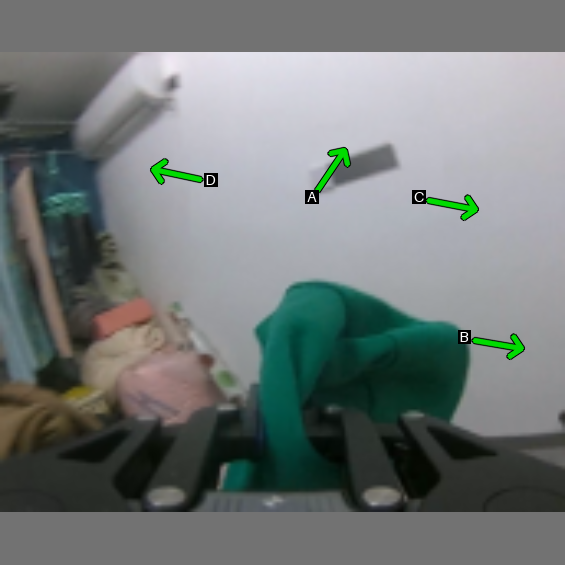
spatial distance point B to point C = 0.53 m.
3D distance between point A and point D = 1.11 m.
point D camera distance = 1.90 m.
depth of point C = 1.14 m.
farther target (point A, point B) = Point A.
